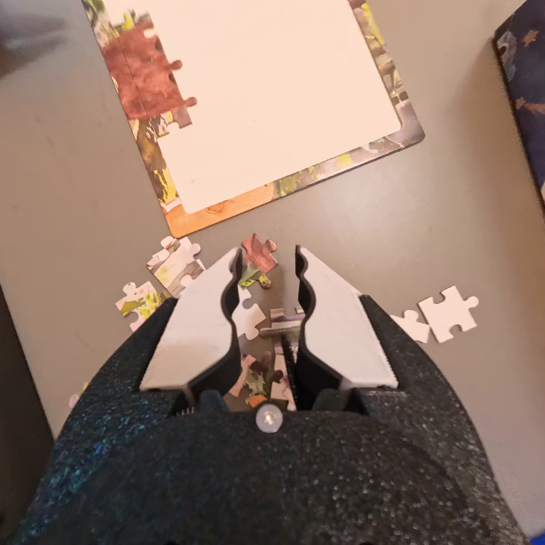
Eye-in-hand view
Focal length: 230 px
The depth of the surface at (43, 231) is 18 centimetres.
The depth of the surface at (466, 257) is 18 centimetres.
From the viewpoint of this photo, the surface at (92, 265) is 18 centimetres away.
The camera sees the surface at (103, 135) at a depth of 18 centimetres.
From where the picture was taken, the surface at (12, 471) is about 15 centimetres away.
